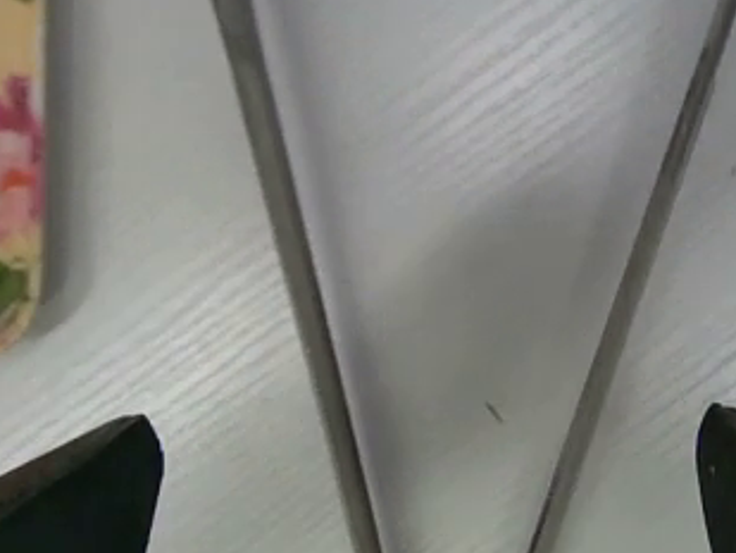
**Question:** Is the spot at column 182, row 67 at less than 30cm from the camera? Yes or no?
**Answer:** yes

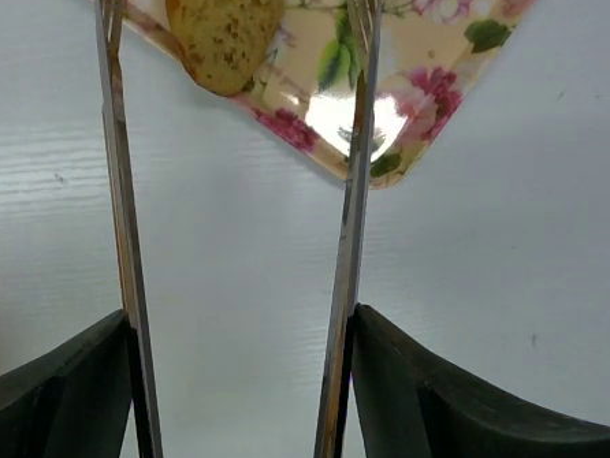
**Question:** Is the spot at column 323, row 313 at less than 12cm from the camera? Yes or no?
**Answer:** no

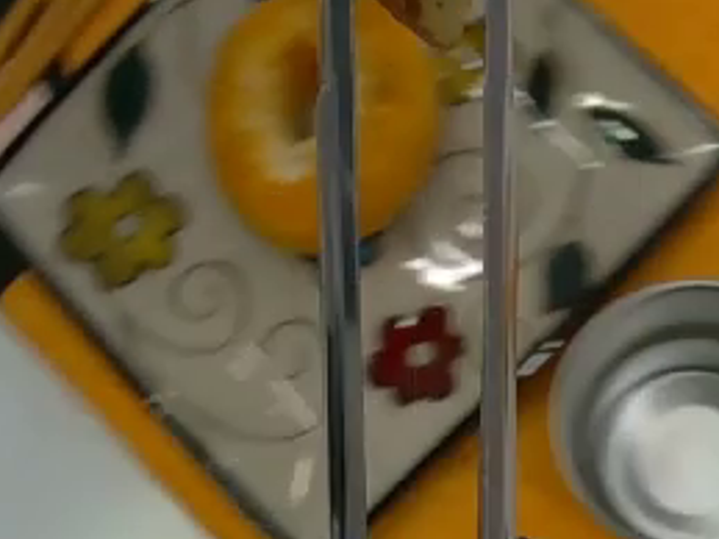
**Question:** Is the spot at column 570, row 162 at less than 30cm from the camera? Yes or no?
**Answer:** no

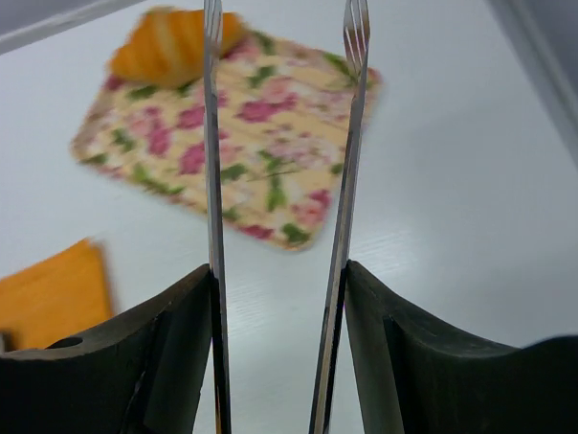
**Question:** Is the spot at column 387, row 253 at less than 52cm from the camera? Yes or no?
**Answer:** yes

